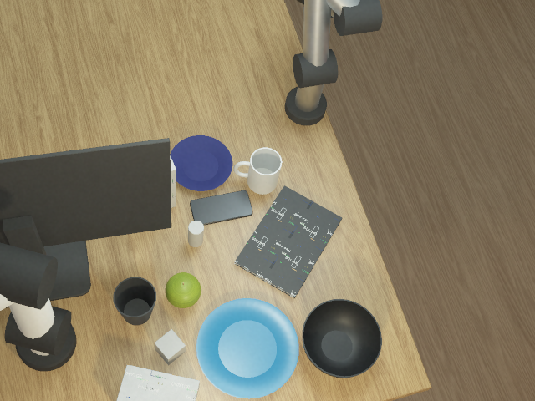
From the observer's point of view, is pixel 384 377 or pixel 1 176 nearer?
pixel 1 176

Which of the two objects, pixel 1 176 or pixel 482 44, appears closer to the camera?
pixel 1 176

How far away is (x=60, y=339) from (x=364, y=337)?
663mm

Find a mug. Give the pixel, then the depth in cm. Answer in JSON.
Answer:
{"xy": [262, 164], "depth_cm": 197.6}

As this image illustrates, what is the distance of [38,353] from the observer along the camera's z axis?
5.544ft

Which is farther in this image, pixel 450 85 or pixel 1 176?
pixel 450 85

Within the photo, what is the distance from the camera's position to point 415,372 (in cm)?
180.0

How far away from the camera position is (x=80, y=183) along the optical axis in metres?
1.503

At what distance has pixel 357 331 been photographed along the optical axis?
181.5 cm

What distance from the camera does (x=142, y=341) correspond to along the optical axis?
177.0cm

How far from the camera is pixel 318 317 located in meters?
1.801

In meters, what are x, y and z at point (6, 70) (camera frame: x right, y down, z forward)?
(-0.667, -0.332, 2.046)

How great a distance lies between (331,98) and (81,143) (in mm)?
1368

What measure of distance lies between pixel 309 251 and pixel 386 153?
1227 millimetres

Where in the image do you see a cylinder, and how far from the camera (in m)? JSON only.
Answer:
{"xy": [196, 233], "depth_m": 1.813}

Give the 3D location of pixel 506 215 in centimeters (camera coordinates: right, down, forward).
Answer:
(88.2, 5.4, 296.2)

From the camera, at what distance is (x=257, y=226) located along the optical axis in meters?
1.907

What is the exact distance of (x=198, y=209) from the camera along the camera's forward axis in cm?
191.7

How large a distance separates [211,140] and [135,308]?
1.530ft
